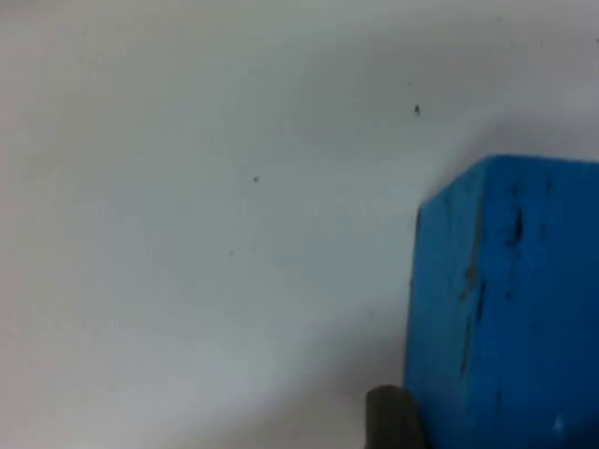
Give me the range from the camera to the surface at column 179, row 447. The estimated depth of the surface at column 179, row 447 from the camera is 12.2 centimeters.
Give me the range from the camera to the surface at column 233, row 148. The estimated depth of the surface at column 233, row 148 from the camera is 12.9 centimeters.
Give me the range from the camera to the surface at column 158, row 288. The estimated depth of the surface at column 158, row 288 from the camera is 12.5 centimeters.
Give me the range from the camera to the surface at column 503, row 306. The estimated depth of the surface at column 503, row 306 from the camera is 8.8 centimeters.
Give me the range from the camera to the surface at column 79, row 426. The estimated depth of the surface at column 79, row 426 from the camera is 12.2 centimeters.
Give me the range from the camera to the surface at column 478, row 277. The estimated depth of the surface at column 478, row 277 from the camera is 8.8 centimeters.
